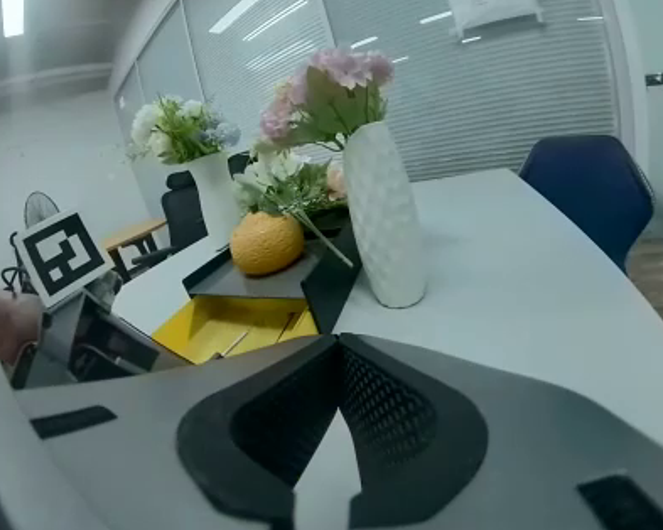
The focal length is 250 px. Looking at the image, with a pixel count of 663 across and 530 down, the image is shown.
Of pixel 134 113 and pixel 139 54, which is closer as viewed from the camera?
pixel 139 54

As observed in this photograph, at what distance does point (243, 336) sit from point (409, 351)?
270 millimetres

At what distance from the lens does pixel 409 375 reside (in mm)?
78

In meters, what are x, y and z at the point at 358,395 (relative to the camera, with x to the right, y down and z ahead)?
(0.010, 0.052, 0.100)

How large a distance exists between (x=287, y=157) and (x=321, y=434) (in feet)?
1.346

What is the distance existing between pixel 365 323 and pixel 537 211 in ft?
1.228

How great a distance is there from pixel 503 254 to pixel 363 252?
0.688 ft

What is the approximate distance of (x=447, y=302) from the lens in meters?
0.281

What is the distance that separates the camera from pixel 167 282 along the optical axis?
56.6 centimetres

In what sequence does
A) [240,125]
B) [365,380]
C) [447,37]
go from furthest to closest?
1. [240,125]
2. [447,37]
3. [365,380]

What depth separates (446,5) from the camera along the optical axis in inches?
23.34

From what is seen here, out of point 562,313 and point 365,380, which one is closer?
point 365,380

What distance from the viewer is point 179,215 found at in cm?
174.9

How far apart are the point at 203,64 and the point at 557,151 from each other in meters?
2.090

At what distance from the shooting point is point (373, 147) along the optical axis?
0.716 ft

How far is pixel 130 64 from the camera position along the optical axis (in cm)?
186.6

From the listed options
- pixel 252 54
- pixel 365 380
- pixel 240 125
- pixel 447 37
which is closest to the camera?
pixel 365 380

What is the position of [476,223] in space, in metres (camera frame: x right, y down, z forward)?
(0.261, -0.066, 0.416)

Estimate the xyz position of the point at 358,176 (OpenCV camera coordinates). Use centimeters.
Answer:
(2.6, -8.4, 23.2)

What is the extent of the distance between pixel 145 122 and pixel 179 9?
2.140 meters

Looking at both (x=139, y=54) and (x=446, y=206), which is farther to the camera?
(x=139, y=54)

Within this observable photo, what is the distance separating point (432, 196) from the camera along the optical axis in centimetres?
61.1

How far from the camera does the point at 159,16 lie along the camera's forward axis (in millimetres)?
1299
